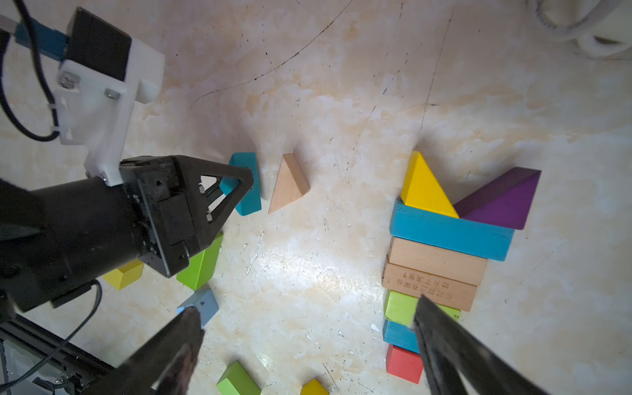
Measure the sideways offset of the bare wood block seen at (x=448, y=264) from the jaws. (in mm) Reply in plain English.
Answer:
Lining my fingers up with the bare wood block seen at (x=448, y=264) takes a sideways move of 122 millimeters right.
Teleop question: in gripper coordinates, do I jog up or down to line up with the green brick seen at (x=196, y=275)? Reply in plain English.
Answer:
In the gripper's frame, the vertical direction toward the green brick seen at (x=196, y=275) is down.
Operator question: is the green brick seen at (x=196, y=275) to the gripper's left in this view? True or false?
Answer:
true
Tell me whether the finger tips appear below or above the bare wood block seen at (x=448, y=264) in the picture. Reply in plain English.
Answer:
In the picture, the finger tips are below the bare wood block seen at (x=448, y=264).
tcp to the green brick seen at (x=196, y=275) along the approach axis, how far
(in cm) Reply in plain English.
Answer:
The forward offset of the green brick seen at (x=196, y=275) from the gripper's fingertips along the approach axis is 12.1 centimeters.
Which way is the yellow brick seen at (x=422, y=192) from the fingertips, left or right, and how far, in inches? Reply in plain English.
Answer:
The horizontal offset in the image from the tool tip to the yellow brick seen at (x=422, y=192) is 3.6 inches right.
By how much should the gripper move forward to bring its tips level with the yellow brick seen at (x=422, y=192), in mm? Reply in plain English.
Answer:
The yellow brick seen at (x=422, y=192) lies ahead of the gripper tips, along the gripper axis, by 97 millimeters.
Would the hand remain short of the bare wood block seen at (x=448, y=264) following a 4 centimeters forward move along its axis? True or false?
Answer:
true
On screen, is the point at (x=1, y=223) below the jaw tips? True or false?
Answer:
False.
